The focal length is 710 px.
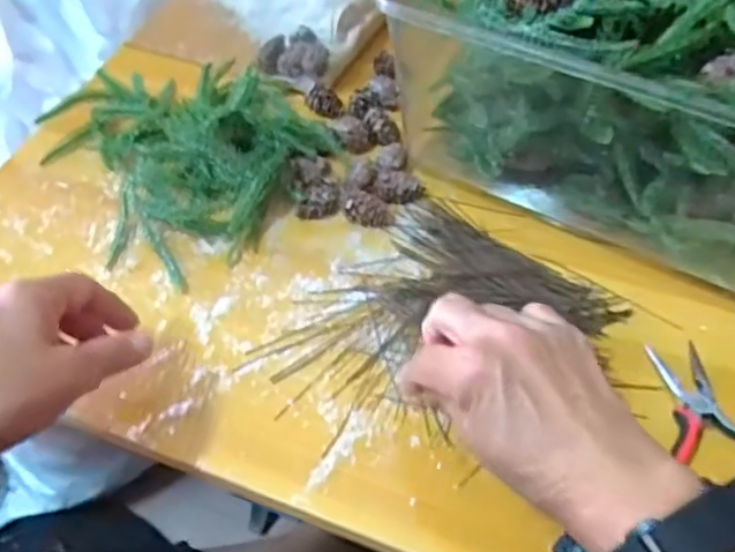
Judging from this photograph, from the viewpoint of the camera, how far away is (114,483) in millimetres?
815

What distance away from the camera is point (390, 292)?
460 mm

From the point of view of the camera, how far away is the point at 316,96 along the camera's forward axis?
568 millimetres

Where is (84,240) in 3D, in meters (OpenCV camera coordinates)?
(-0.202, -0.025, 0.493)

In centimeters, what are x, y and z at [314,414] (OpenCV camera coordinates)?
(-3.1, 8.0, 40.7)

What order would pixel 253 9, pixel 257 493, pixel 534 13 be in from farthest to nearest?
pixel 253 9 → pixel 534 13 → pixel 257 493

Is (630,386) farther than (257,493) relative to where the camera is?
Yes

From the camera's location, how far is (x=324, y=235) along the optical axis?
0.498 m

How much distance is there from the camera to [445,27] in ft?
1.312

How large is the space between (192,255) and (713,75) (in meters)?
0.336

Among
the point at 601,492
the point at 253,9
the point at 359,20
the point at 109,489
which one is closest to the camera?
the point at 601,492

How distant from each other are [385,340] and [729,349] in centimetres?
20.5

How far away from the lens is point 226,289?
466 millimetres

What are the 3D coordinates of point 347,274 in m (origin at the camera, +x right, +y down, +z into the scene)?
(-0.013, -0.001, 0.475)

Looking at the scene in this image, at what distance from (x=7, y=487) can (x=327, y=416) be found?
2.001 feet

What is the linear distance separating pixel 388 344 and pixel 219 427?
0.367 feet

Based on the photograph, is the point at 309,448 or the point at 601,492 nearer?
the point at 601,492

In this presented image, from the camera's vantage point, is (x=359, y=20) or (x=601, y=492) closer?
(x=601, y=492)

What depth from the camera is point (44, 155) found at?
54.1 centimetres

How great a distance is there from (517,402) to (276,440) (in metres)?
0.152

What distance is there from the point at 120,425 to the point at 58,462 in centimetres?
44.9

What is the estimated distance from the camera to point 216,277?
0.473 m

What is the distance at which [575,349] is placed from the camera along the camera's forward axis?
0.328 meters
